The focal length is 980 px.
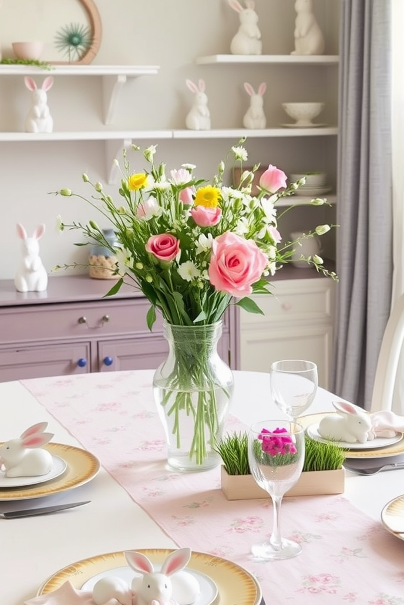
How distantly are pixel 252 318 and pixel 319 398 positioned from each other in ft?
5.58

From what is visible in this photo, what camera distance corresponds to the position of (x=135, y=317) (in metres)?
3.66

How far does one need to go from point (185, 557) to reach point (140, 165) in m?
3.12

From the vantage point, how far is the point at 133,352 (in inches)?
145

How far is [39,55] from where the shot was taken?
3.77 meters

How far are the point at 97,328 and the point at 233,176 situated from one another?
3.45 ft

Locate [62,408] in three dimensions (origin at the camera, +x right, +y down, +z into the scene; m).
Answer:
(-0.31, 0.24, 2.20)

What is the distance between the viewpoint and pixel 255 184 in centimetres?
420

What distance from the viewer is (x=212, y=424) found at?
1757mm

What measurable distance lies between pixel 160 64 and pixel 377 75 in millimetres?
958

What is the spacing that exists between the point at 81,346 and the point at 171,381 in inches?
74.8

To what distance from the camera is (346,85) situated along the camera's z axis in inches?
153

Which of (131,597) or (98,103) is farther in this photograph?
(98,103)

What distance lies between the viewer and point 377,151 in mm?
3659

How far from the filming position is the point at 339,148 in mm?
3966

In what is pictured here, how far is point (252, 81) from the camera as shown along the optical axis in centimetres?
424

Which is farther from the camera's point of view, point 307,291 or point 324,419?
point 307,291

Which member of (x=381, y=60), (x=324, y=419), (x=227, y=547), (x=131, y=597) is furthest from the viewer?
(x=381, y=60)

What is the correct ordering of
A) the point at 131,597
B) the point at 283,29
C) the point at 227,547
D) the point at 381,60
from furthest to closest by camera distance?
the point at 283,29 > the point at 381,60 > the point at 227,547 > the point at 131,597

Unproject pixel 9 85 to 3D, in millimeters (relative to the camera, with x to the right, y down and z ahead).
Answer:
(-760, -859, 3878)

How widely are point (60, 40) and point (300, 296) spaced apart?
1407 millimetres

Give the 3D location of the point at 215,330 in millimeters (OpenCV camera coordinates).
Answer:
(23, 50, 1720)

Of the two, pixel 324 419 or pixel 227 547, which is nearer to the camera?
pixel 227 547
